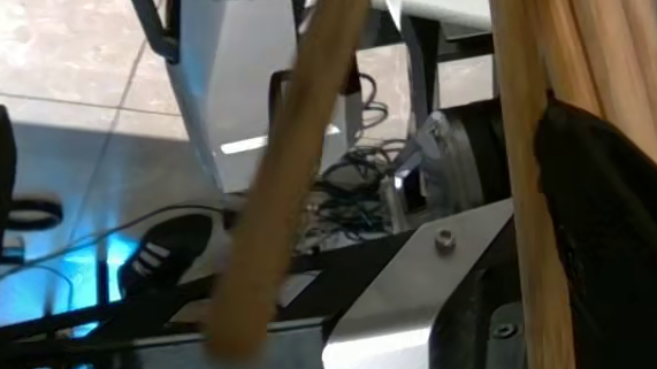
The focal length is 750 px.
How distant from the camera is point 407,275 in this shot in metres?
0.37

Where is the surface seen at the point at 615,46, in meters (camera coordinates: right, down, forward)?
(0.047, -0.023, 0.134)

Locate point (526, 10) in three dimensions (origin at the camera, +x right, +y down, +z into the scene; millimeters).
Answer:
(33, -30, 135)

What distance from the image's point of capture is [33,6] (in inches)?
34.15

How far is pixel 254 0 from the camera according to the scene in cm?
58.5

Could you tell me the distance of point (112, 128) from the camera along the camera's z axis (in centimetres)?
113.5

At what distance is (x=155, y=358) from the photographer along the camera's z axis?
354mm

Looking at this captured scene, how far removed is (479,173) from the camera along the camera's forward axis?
44.6 cm

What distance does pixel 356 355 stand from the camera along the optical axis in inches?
14.06

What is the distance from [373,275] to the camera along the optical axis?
14.44 inches

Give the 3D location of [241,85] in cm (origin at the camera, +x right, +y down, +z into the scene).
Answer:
(-8.3, -9.0, 67.6)

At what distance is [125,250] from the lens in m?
1.54
